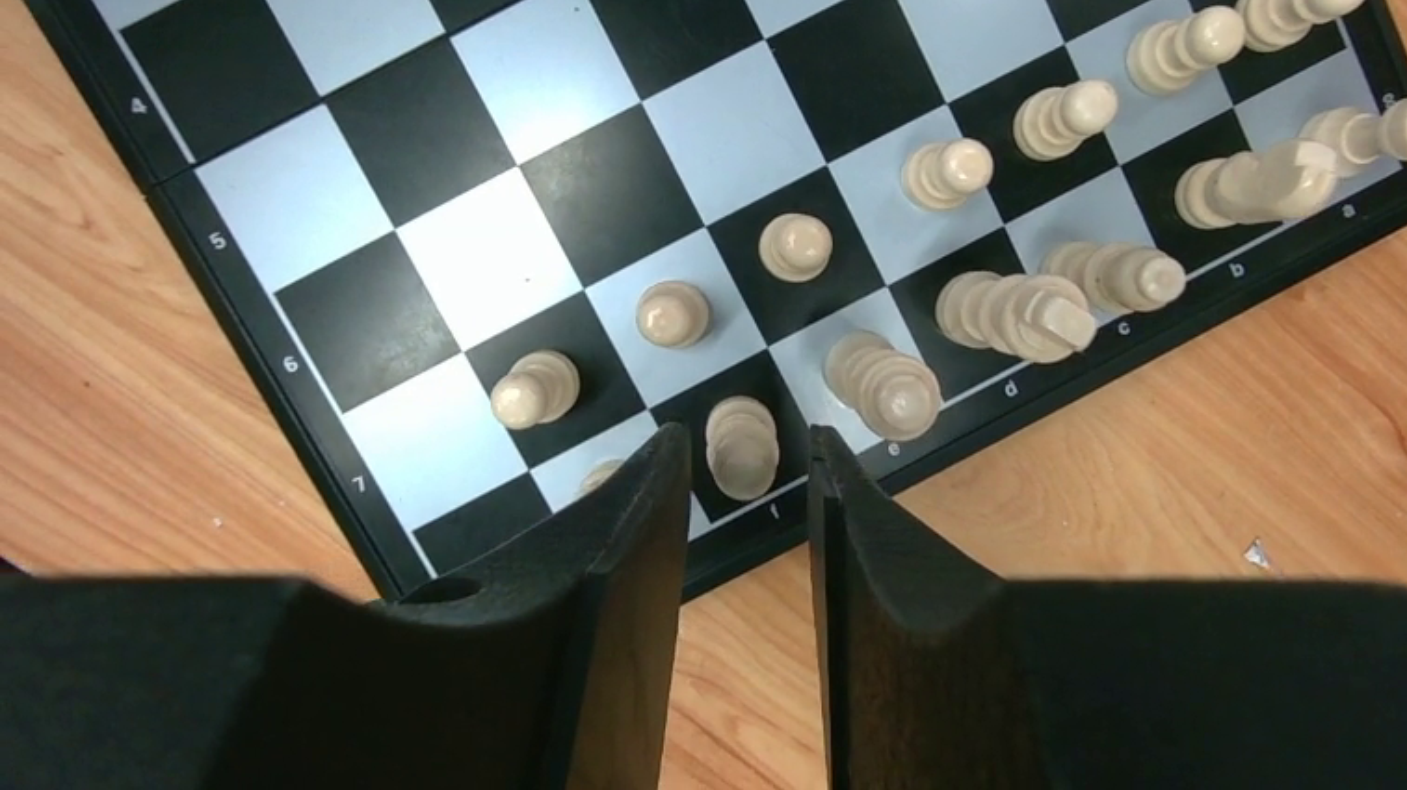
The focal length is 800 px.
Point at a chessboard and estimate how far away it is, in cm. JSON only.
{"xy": [473, 112], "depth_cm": 17.9}
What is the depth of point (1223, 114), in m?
0.190
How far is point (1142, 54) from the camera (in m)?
0.181
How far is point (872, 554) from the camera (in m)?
0.085
